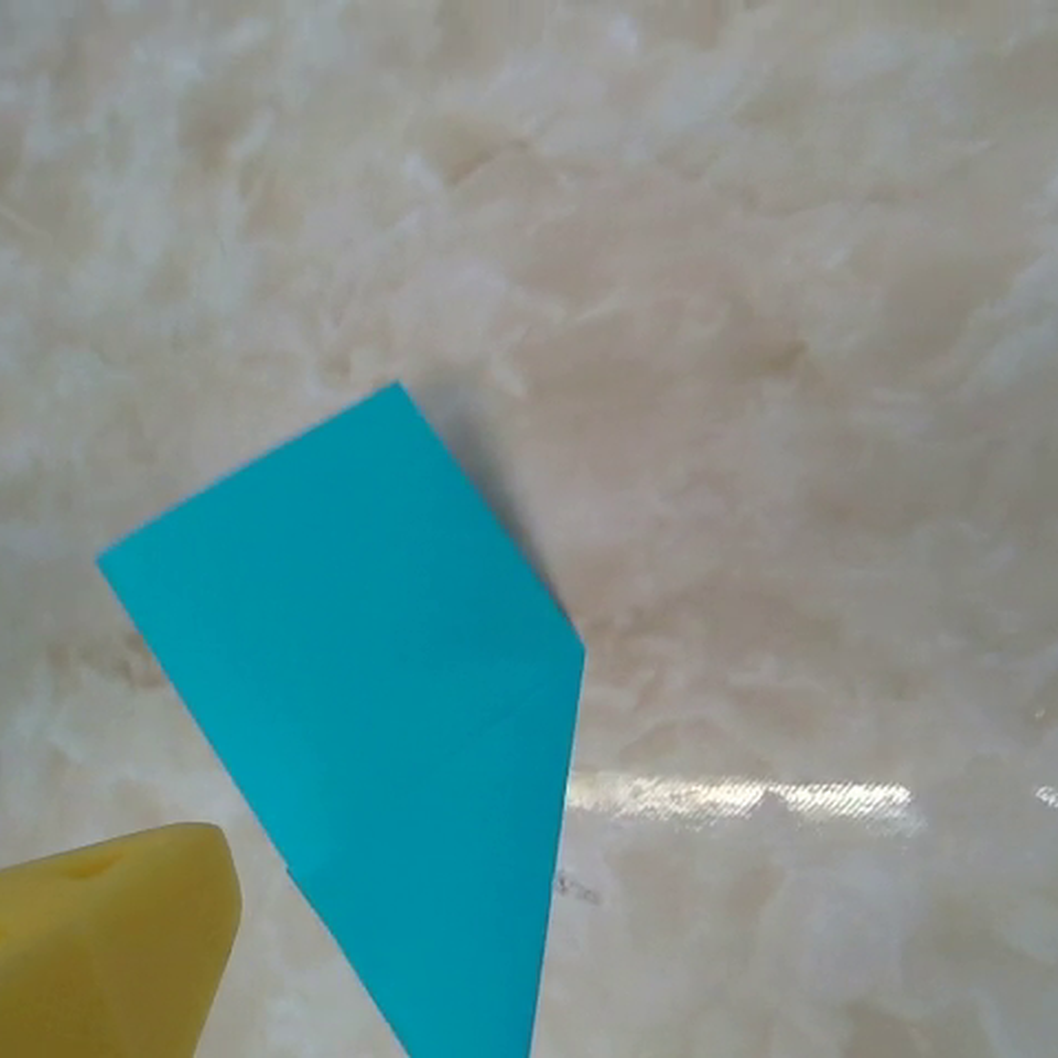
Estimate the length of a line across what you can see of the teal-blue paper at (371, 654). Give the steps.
Physical size ≈ 14.6 cm
Edges: (253, 464), (544, 931)
Apparent size = √((544 − 253)² + (931 − 464)²) = 550 px
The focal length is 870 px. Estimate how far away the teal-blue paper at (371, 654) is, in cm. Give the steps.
Depth = focal length × physical size / apparent size = 870 × 14.6 / 550 = 23.1 cm
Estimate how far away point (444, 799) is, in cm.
22.7
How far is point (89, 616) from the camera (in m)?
0.302
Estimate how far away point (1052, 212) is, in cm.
23.4
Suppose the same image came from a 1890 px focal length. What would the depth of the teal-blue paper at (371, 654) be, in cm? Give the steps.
Depth = focal length × physical size / apparent size = 1890 × 14.6 / 550 = 50.2 cm
